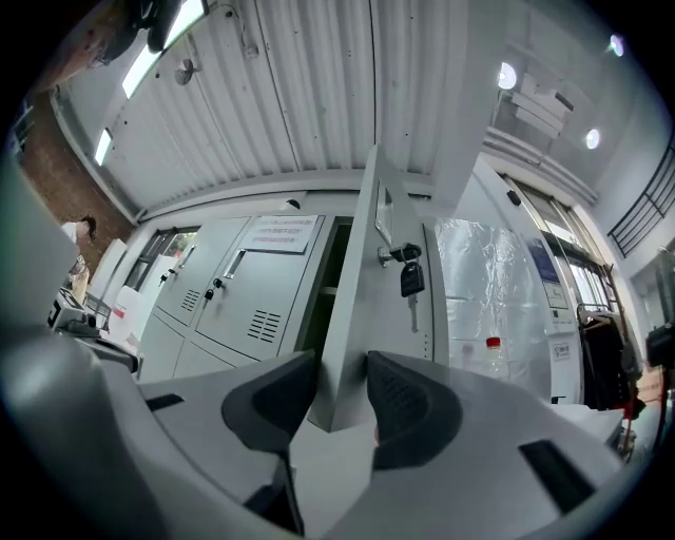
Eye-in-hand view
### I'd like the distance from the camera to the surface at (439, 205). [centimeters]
Approximately 115.3 centimeters.

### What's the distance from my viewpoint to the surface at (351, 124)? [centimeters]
Approximately 98.0 centimeters.

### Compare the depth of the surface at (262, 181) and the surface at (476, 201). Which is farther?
The surface at (262, 181).

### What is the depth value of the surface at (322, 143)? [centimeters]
Approximately 115.3 centimeters.

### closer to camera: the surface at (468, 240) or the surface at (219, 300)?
The surface at (219, 300).

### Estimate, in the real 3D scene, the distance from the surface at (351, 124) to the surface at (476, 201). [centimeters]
Approximately 130.6 centimeters.

